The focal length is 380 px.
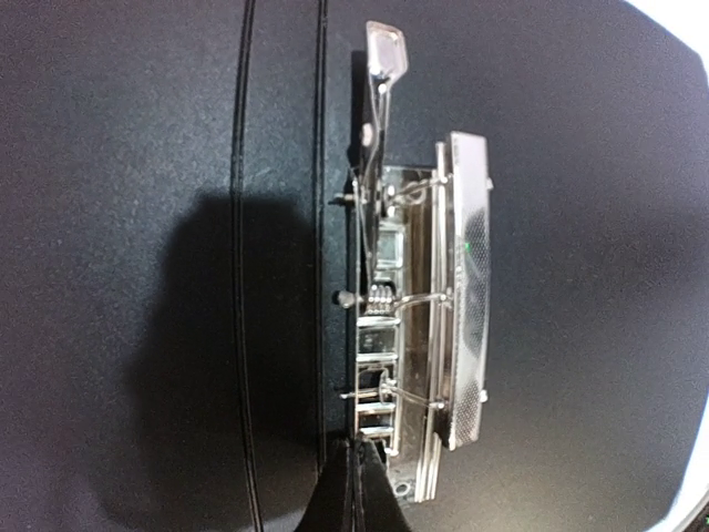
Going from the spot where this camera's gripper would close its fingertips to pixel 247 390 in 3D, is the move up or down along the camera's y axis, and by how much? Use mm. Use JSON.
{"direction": "up", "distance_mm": 20}

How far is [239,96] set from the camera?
0.082 metres

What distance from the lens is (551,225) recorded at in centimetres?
11.3

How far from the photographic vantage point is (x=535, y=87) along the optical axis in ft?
0.355

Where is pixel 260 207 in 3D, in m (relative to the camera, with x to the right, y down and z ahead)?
(-0.021, -0.012, 0.085)

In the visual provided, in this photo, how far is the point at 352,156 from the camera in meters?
0.091

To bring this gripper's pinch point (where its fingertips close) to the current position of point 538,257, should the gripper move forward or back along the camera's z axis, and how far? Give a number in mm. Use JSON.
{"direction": "forward", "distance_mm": 19}

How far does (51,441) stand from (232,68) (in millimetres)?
109

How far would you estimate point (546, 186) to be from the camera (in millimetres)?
111

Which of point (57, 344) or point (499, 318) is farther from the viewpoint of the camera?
point (499, 318)

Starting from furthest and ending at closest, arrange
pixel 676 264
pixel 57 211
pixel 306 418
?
pixel 676 264, pixel 306 418, pixel 57 211

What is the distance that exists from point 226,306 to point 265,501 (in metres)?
0.058

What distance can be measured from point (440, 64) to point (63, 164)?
0.340 feet

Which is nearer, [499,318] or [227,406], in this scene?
[227,406]

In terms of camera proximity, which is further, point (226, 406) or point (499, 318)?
point (499, 318)

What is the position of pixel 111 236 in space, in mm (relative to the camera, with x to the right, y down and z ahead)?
(-56, -6, 75)

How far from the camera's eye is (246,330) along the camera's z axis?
8.6cm

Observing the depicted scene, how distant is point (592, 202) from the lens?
0.119 metres

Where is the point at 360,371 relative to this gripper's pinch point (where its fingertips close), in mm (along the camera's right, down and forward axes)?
(2, -24, 3)

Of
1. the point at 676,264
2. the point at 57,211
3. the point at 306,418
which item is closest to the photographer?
the point at 57,211

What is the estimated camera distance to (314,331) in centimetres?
9.1

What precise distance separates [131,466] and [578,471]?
17.7 centimetres

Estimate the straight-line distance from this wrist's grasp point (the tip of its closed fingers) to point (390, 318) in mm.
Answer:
39

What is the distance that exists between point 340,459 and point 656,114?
7.96 inches

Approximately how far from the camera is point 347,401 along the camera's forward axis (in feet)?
0.313

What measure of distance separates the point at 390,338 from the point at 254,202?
48 mm

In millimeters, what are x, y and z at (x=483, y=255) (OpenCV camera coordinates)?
(31, -1, 86)
